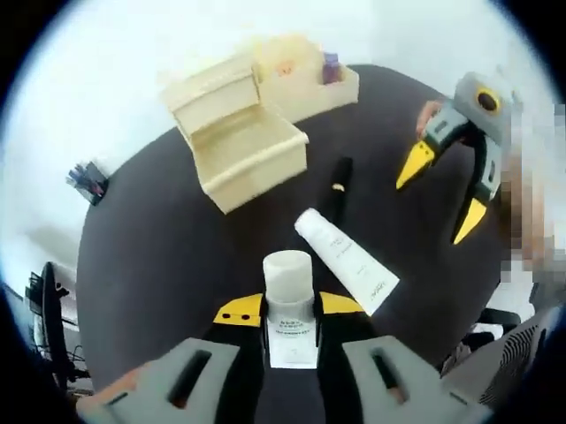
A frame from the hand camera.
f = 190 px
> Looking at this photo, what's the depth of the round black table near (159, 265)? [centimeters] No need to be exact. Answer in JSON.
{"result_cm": 20}
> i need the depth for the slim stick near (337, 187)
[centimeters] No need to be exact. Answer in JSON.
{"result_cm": 20}
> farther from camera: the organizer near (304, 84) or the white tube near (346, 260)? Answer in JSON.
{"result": "organizer"}
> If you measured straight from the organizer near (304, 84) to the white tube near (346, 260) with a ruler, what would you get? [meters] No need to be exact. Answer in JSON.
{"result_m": 0.35}
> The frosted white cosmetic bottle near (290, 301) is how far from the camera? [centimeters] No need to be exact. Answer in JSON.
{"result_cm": 10}
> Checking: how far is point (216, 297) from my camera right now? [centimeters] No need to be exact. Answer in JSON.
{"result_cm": 17}
